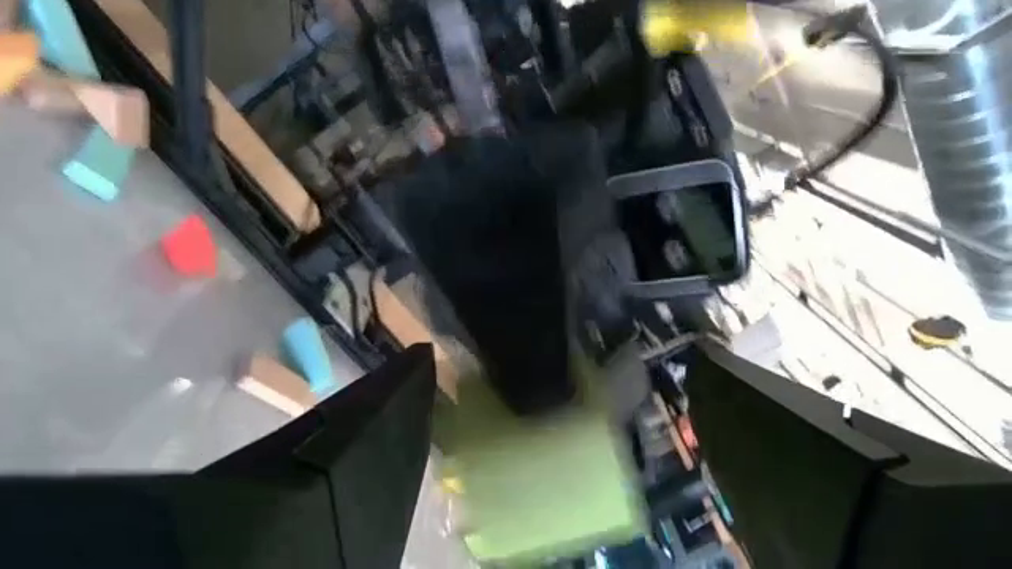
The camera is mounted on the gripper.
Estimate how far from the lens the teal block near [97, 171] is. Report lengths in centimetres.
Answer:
36.2 cm
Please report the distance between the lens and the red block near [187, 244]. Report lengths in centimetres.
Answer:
39.4 cm
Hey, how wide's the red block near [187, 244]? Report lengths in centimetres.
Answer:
3.7 cm
